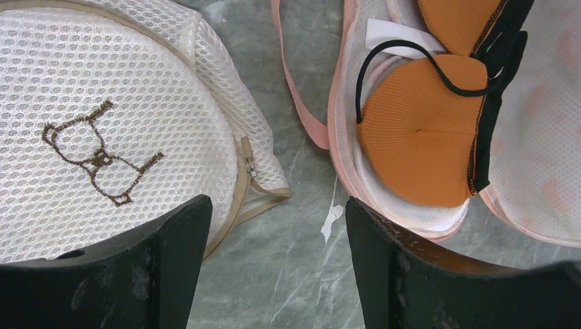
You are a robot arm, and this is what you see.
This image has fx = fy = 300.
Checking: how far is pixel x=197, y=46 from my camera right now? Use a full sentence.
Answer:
The image puts pixel x=197, y=46 at a depth of 0.178 m.
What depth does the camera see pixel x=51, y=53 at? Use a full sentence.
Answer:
From the lens, pixel x=51, y=53 is about 0.146 m away.
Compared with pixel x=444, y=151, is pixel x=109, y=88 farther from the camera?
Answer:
no
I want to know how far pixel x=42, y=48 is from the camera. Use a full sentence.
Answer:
The image puts pixel x=42, y=48 at a depth of 0.144 m.
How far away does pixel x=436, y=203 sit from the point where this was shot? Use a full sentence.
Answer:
Along the camera's viewing axis, pixel x=436, y=203 is 0.239 m out.
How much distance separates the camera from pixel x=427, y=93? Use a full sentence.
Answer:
Pixel x=427, y=93 lies at roughly 0.221 m from the camera.
